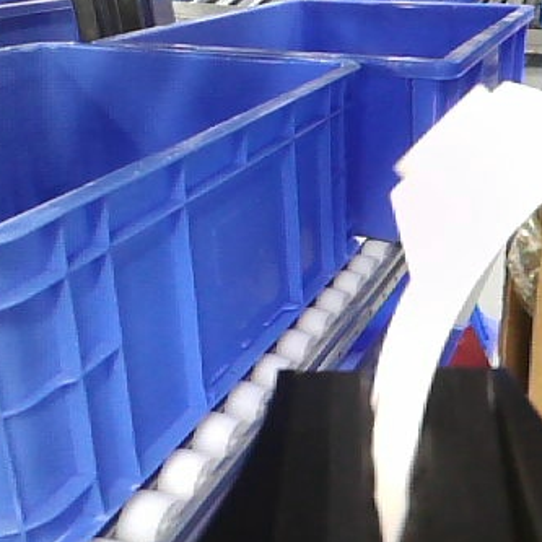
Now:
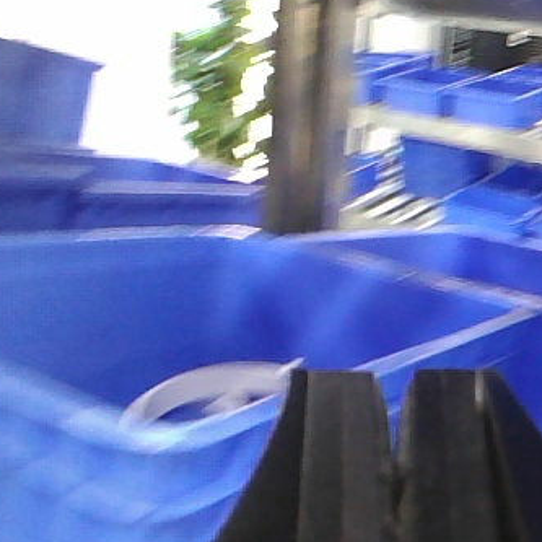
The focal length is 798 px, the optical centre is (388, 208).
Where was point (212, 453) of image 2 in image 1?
[26, 251]
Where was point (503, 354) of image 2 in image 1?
[332, 109]
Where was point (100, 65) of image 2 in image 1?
out of view
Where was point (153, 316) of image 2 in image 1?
out of view
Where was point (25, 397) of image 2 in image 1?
out of view
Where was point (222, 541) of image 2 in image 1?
on the gripper
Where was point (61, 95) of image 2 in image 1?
out of view
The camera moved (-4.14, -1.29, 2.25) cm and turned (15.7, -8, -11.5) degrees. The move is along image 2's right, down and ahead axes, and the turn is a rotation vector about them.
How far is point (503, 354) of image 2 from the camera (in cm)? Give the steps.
Same point in image 1: (332, 109)
Lens distortion: small
With the camera's turn undone = (332, 109) rotated by (-15.7, 8, 11.5) degrees = (442, 330)
Disparity in x = 442 - 503 = -61 px
Pixels from centre = 442 - 388 = 54 px
Depth = (focal length * move right - pixels from centre * move ahead) / disparity = (798 * (-4.14) - 54 * 2.25) / (-61) = (-3303.72 - 121.5) / (-61) = -3425.22 / (-61) = 56.2 cm
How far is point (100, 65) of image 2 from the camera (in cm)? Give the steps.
Same point in image 1: out of view, so can't triangulate
Depth by eye ~ 127.5 cm
